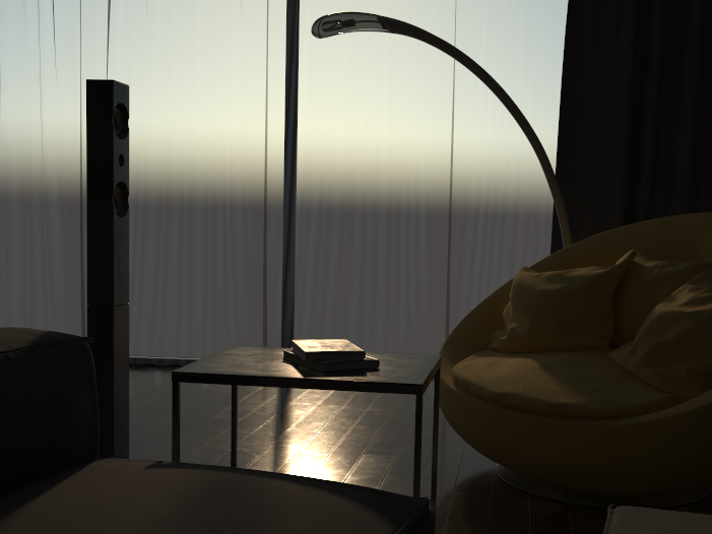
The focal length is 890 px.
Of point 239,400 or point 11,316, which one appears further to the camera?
point 11,316

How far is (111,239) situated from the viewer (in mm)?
2370

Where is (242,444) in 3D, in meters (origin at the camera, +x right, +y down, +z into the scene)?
(-0.46, 0.72, 3.68)

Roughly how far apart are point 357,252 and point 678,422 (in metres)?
3.01

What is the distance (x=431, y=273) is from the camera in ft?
17.5

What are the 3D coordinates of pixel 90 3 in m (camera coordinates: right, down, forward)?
(-1.53, -1.53, 5.39)

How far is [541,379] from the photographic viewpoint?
2.99m

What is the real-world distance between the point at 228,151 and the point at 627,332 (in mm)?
2861

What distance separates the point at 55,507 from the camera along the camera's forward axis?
1542 millimetres

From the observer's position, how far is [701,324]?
2.79m

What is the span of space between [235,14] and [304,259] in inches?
57.9

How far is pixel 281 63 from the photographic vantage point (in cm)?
532

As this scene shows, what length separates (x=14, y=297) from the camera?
18.1ft

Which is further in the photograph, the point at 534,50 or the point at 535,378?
the point at 534,50

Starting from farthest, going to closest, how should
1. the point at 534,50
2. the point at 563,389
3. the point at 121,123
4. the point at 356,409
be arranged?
the point at 534,50
the point at 356,409
the point at 563,389
the point at 121,123

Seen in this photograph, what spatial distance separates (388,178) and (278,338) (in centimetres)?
116

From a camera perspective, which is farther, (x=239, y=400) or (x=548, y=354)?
(x=239, y=400)

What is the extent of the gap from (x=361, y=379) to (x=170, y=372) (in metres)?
3.42

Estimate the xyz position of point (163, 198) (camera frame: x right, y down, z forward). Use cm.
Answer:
(-114, -41, 544)

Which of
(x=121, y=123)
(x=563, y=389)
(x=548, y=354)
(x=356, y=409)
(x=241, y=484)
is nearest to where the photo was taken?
(x=241, y=484)

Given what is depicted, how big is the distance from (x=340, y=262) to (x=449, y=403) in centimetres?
220

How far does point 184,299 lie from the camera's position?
546cm

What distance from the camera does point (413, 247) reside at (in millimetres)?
5285
